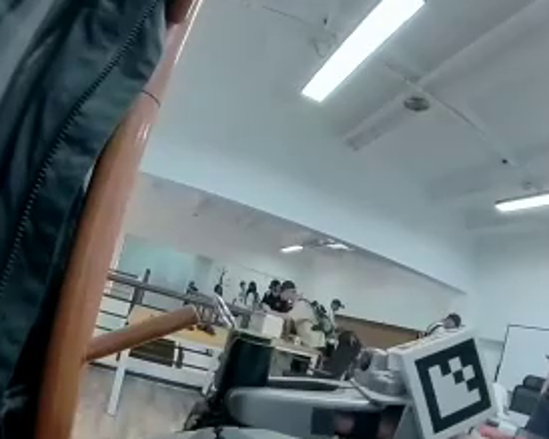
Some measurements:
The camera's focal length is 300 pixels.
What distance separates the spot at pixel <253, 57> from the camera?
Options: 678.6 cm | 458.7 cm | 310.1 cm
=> 310.1 cm
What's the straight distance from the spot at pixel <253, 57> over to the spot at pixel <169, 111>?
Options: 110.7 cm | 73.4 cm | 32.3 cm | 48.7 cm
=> 110.7 cm
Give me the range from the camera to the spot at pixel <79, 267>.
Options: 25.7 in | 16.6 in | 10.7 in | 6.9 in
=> 6.9 in
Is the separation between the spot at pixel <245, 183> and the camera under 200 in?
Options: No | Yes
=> Yes
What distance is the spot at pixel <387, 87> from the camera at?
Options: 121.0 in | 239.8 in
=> 121.0 in
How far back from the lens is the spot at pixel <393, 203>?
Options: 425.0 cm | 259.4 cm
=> 425.0 cm
